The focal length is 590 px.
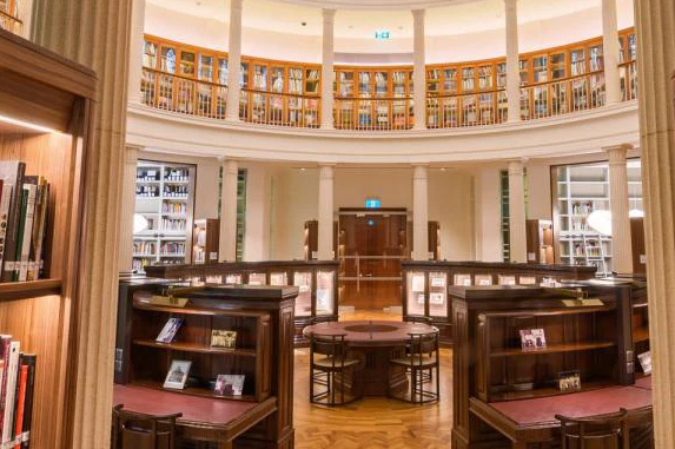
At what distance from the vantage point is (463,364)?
5.02 meters

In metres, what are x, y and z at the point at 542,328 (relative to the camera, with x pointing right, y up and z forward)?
(1.80, -0.88, 5.09)

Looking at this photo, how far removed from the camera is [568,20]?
13.8 metres

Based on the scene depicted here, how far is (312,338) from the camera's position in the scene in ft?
24.1

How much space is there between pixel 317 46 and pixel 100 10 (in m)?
13.5

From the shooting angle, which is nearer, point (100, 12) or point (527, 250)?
point (100, 12)

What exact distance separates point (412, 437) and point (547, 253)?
332 inches

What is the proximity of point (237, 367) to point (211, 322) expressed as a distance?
0.43 metres

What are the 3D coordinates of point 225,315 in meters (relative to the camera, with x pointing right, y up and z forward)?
(-0.88, -0.71, 4.93)

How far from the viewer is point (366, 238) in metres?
15.9

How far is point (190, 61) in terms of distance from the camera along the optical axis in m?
14.5

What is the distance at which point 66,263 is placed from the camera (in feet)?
6.35

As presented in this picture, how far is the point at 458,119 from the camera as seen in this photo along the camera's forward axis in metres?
12.8

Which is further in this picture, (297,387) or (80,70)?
(297,387)

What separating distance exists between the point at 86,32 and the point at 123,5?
0.29m

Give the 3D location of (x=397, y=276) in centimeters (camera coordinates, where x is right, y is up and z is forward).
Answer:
(166, -130, 1563)

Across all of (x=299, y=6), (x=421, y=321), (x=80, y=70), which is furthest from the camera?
(x=299, y=6)

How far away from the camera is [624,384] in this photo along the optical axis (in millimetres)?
4969

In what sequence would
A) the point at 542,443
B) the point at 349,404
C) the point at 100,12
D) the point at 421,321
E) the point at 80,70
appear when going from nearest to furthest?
the point at 80,70 → the point at 100,12 → the point at 542,443 → the point at 349,404 → the point at 421,321

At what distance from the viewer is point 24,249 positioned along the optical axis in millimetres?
1860

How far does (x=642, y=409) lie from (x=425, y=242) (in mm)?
7604

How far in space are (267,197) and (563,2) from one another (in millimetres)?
8817

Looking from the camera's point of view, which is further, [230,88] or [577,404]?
[230,88]
